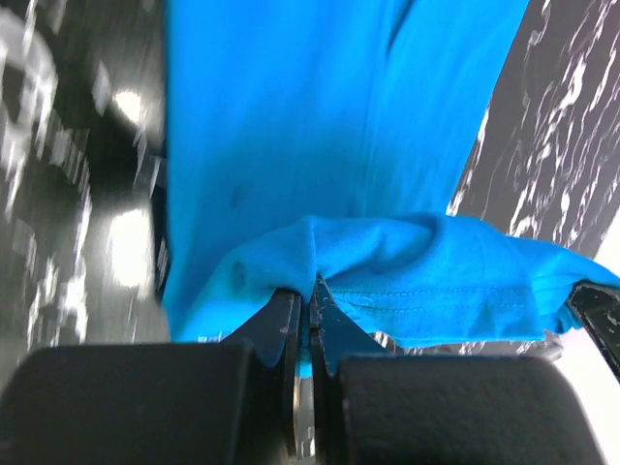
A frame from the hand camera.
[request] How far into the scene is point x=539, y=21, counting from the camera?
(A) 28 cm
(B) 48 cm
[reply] (A)
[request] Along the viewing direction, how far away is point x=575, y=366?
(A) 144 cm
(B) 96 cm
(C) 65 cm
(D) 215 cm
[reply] (C)
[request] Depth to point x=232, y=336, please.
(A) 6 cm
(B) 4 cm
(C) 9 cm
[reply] (C)
